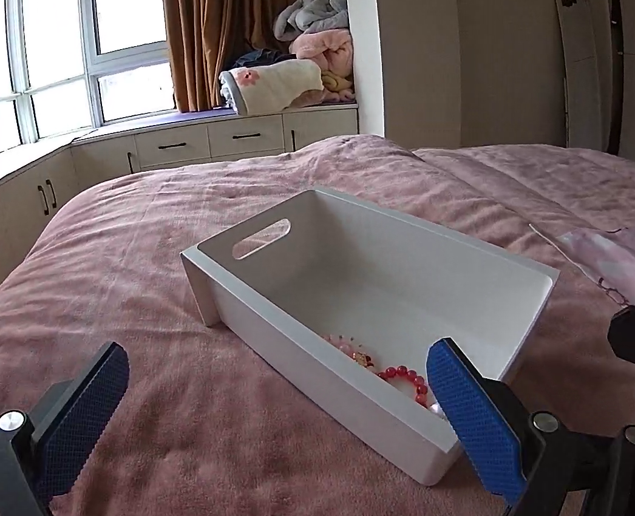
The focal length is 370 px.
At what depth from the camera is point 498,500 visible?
19.9 centimetres

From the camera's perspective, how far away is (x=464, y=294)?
12.95 inches

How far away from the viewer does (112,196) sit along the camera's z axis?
2.281 ft

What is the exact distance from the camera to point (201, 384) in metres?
0.308

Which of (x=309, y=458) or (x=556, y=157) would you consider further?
(x=556, y=157)

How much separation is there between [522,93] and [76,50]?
2.666 m

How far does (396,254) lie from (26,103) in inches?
104.09

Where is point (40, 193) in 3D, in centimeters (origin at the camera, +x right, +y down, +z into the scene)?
(-111.9, -25.2, 119.4)

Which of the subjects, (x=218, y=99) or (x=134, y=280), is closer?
(x=134, y=280)

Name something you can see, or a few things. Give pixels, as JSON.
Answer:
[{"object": "red bracelet", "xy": [405, 374]}]

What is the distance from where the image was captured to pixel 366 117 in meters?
1.638

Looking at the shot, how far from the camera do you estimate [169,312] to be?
1.297ft

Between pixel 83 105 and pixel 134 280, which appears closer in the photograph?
pixel 134 280

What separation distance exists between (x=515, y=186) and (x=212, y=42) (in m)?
1.771

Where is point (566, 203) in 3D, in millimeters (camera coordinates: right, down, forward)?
(534, -107, 660)

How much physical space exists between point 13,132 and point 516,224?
2.711m

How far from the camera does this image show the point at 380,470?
24.0cm

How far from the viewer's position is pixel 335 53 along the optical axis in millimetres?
1637
